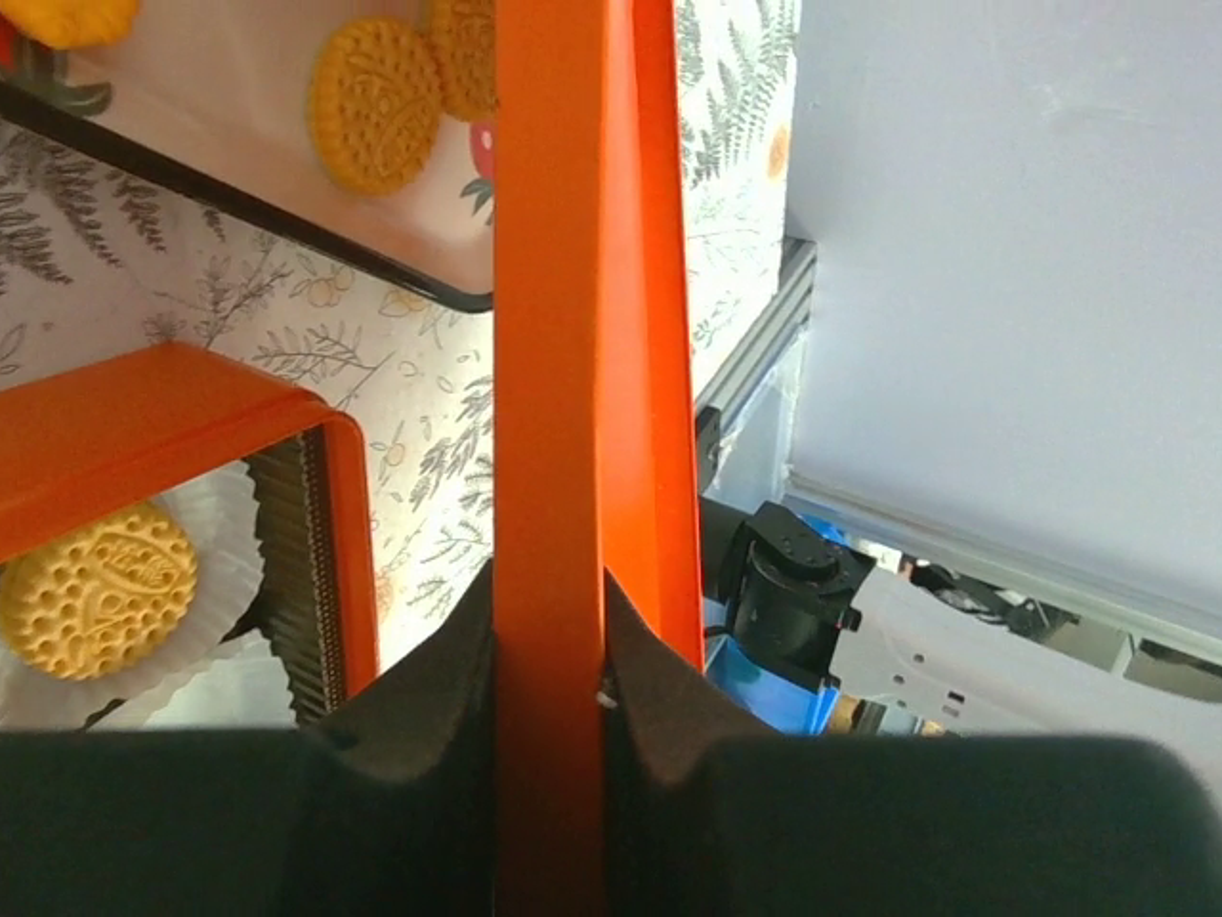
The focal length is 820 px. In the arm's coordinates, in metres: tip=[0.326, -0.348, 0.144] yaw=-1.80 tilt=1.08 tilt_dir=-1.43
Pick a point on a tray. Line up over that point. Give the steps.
Tray: pixel (180, 104)
Going straight down, the gripper lands at: (258, 462)
Error right in the image ≈ 0.037 m (measured in the arm's xy plane; from this camera angle, the point appears left of the landing spot)
Error up in the image ≈ 0.066 m
Image right, in the arm's axes = (cos(yaw), sin(yaw)) = (cos(-1.80), sin(-1.80)) = (-0.227, -0.974)
Image up, in the arm's axes = (-sin(yaw), cos(yaw)) = (0.974, -0.227)
Move = error right · image right + error up · image up = 0.037 · (-0.227, -0.974) + 0.066 · (0.974, -0.227) = (0.056, -0.051) m
Target = tip + move = (0.326, -0.348) + (0.056, -0.051) = (0.382, -0.399) m
Distance to move = √(0.056² + (-0.051)²) = 0.076 m
Lined up before moving (within 0.02 m)? 0.076 ≥ 0.02, so no
